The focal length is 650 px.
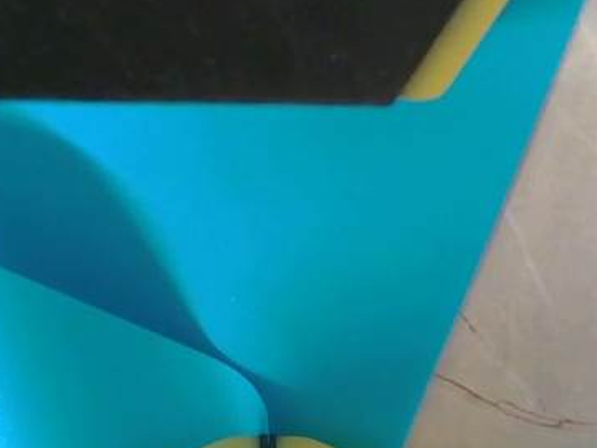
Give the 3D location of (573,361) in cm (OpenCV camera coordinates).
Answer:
(3.5, 1.7, 8.4)

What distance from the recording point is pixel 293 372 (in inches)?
3.62

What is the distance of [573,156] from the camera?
0.268 ft

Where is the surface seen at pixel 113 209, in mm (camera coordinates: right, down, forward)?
(-28, -2, 97)

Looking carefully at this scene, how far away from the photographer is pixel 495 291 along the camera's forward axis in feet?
0.280

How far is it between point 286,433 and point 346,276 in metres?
0.025

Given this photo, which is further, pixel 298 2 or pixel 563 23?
pixel 563 23

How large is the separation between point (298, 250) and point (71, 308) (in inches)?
1.49

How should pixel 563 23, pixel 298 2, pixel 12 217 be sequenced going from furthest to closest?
1. pixel 12 217
2. pixel 563 23
3. pixel 298 2

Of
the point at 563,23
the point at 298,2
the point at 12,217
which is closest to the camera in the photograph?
the point at 298,2

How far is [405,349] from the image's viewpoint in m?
0.088

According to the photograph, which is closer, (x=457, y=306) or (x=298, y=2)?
(x=298, y=2)

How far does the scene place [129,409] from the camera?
0.098 metres

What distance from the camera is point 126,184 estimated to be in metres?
0.097

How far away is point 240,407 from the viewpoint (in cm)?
9.4

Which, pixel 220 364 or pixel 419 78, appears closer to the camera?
pixel 419 78

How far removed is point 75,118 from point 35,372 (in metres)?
0.041

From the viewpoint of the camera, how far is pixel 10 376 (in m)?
0.101

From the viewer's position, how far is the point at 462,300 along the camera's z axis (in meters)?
0.086

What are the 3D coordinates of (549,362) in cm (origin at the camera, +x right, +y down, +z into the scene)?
(3.2, 1.8, 8.4)

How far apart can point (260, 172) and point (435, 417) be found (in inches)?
1.61

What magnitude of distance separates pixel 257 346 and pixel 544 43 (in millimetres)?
55
